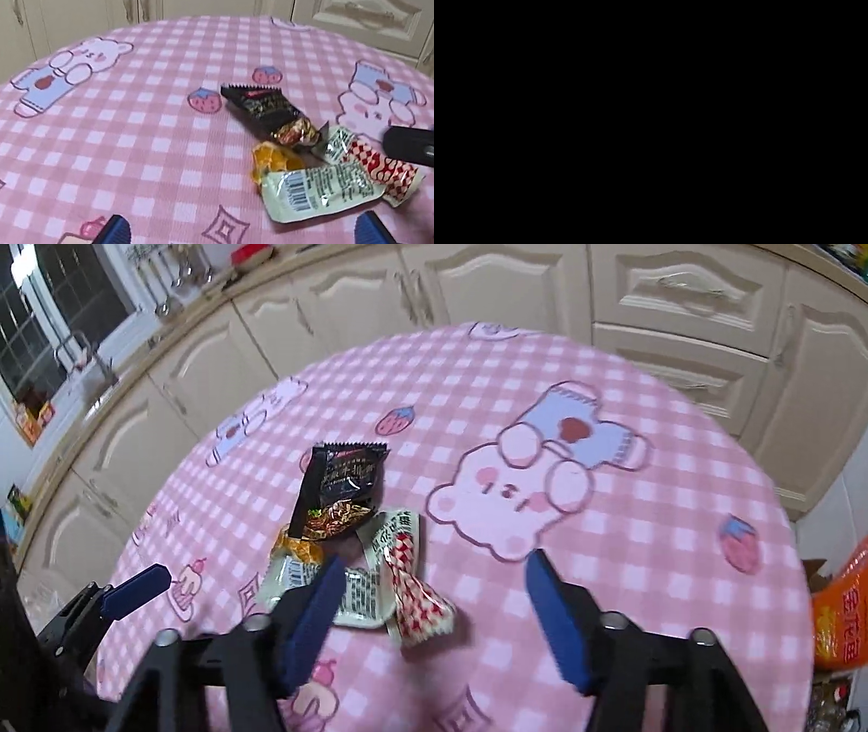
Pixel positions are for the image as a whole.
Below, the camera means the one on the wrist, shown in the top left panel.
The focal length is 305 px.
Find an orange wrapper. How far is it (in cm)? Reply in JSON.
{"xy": [271, 159], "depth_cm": 17.8}
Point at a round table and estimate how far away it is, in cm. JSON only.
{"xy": [140, 159], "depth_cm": 18.4}
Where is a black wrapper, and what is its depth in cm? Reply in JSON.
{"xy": [269, 110], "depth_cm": 21.2}
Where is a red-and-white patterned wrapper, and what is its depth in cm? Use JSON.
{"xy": [380, 170], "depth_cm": 18.3}
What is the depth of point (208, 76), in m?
0.258
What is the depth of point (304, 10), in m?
0.710
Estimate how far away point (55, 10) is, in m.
0.712
